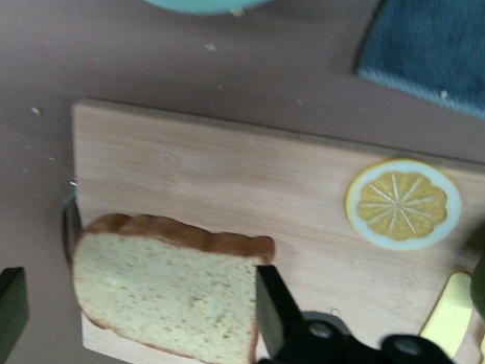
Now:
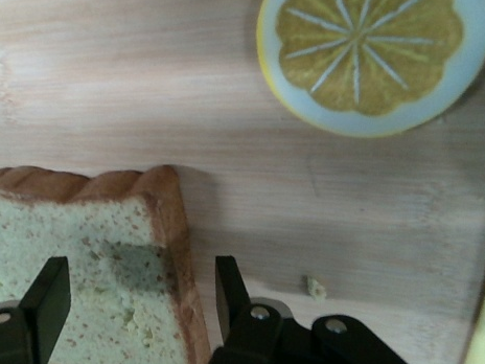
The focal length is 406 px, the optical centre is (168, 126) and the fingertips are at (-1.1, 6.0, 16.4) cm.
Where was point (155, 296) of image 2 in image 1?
[245, 310]
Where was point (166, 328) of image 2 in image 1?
[244, 328]
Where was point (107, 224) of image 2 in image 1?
[230, 267]
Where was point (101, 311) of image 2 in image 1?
[202, 313]
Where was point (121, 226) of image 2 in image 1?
[239, 270]
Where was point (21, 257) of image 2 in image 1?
[154, 275]
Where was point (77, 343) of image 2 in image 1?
[172, 330]
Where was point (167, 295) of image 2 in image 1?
[253, 310]
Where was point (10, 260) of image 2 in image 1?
[143, 275]
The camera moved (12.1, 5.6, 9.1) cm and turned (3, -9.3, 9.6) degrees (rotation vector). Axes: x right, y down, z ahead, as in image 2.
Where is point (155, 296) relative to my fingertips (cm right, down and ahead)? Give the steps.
In image 1: (245, 310)
Lens distortion: small
Without the rotation = (245, 310) rotated by (-3, 9.3, -9.6) degrees = (353, 324)
Disparity in x = 353 - 155 = 198 px
Pixels from centre = 353 - 168 = 185 px
Depth = (focal length * move right - pixels from centre * move ahead) / disparity = (406 * 12.1 - 185 * 9.1) / 198 = (4912.6 - 1683.5) / 198 = 3229.1 / 198 = 16.3 cm
Right of the camera = (x - centre x) * depth / focal length = (155 - 168) * 16.3 / 406 = -0.5 cm
Down from the camera = (y - centre y) * depth / focal length = (296 - 126) * 16.3 / 406 = 6.8 cm
From the fingertips = (right, down, depth) - fingertips = (-0.5, 6.8, 16.3) - (-1.1, 6.0, 16.4) = (0.6, 0.8, -0.1) cm
Between the fingers? yes
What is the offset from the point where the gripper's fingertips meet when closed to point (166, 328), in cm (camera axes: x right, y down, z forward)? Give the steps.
In image 1: (244, 328)
Lens distortion: small
Without the rotation = (244, 328) rotated by (-3, 9.3, -9.6) degrees = (356, 344)
Disparity in x = 356 - 166 = 190 px
Pixels from centre = 356 - 168 = 188 px
Depth = (focal length * move right - pixels from centre * move ahead) / disparity = (406 * 12.1 - 188 * 9.1) / 190 = (4912.6 - 1710.8) / 190 = 3201.8 / 190 = 16.9 cm
Right of the camera = (x - centre x) * depth / focal length = (166 - 168) * 16.9 / 406 = -0.1 cm
Down from the camera = (y - centre y) * depth / focal length = (328 - 126) * 16.9 / 406 = 8.4 cm
From the fingertips = (right, down, depth) - fingertips = (-0.1, 8.4, 16.9) - (-1.1, 6.0, 16.4) = (1.0, 2.4, 0.5) cm
Between the fingers? no
